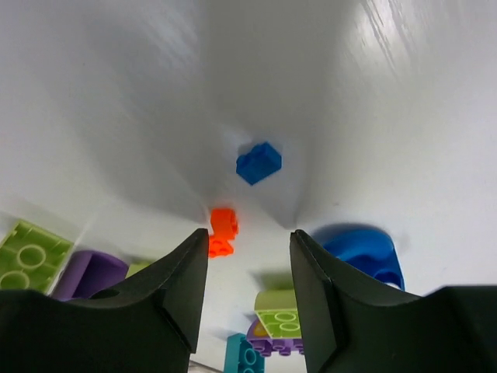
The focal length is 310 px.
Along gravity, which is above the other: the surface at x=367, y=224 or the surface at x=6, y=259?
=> The surface at x=6, y=259 is higher.
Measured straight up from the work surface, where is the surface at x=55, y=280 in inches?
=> Its height is 0.8 inches.
